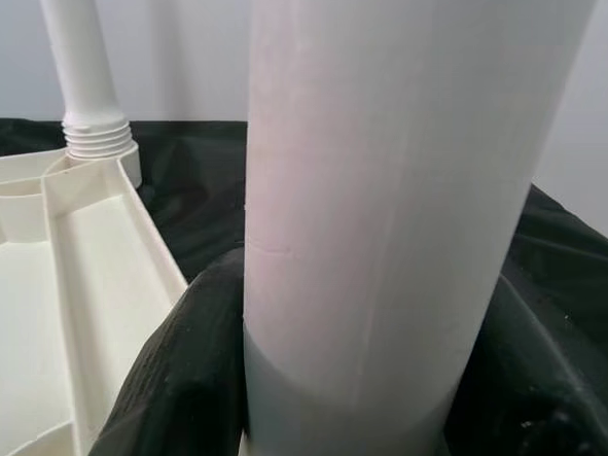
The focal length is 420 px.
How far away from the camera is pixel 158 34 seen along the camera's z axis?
46.0cm

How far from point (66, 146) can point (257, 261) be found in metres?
0.495

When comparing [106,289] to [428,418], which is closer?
[428,418]

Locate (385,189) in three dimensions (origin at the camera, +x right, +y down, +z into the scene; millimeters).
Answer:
(10, -5, 49)

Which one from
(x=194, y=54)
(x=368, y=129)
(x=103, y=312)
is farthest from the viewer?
(x=194, y=54)

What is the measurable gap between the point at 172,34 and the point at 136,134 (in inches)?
4.73

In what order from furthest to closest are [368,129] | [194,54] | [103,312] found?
[194,54], [103,312], [368,129]

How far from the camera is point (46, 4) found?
37.1 cm

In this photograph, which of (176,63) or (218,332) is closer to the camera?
(218,332)

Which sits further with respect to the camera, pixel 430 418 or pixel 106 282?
pixel 106 282

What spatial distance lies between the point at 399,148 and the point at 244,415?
0.158 ft

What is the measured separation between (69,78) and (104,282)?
0.818 feet

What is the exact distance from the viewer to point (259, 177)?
55 mm

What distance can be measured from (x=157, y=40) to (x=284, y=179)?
48.5cm

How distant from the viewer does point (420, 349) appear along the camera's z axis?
5.5 cm

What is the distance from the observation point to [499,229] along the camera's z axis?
0.054 m

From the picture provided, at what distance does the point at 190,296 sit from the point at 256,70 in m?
0.037

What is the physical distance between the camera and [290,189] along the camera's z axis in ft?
0.172

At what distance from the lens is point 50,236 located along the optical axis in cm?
30.1

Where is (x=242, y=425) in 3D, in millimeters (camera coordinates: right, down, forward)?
(-10, 32, 67)

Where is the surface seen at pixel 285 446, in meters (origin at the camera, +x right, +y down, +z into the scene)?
(-0.003, 0.033, 0.063)

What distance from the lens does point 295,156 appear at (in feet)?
0.168

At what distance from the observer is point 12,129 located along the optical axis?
18.67 inches
